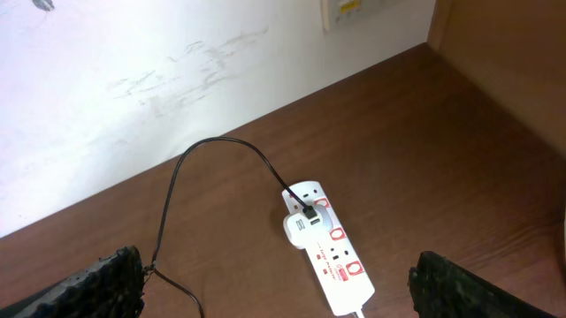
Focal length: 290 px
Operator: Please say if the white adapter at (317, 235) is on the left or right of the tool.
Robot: right
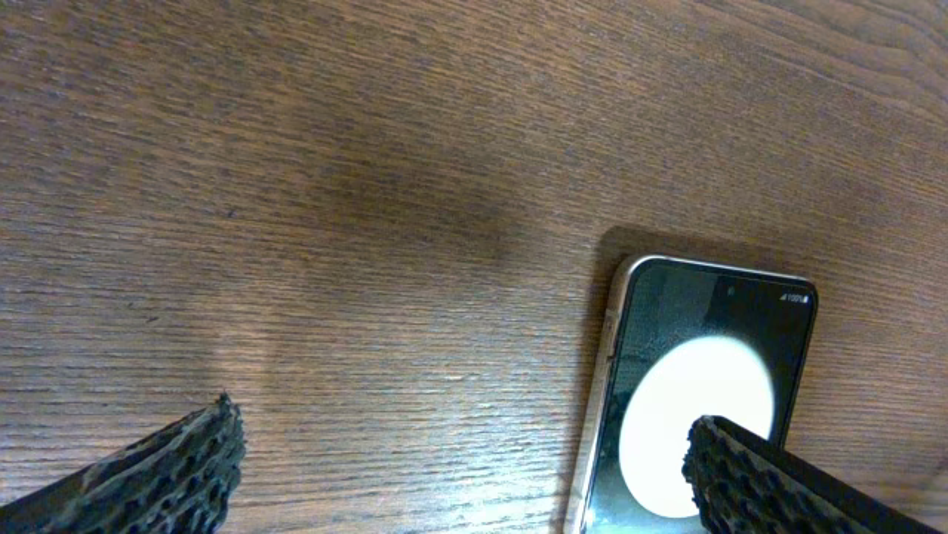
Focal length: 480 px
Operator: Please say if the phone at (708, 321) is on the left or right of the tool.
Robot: right
